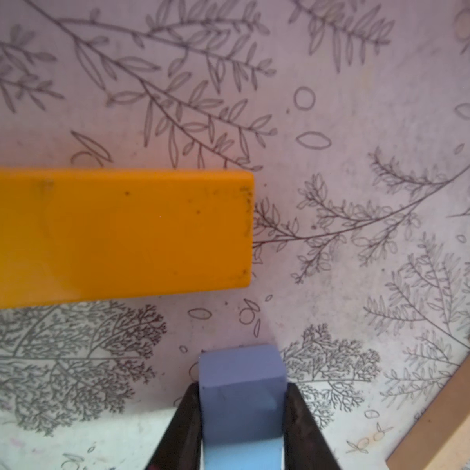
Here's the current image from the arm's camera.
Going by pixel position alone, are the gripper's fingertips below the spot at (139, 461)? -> No.
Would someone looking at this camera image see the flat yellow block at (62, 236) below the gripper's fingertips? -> No.
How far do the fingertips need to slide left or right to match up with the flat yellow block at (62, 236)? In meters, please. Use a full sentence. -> The arm's lateral step to align the jaws with the flat yellow block at (62, 236) is 0.041 m left.
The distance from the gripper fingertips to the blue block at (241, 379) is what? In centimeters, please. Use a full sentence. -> The blue block at (241, 379) sits 1.9 cm from the gripper's fingertips.
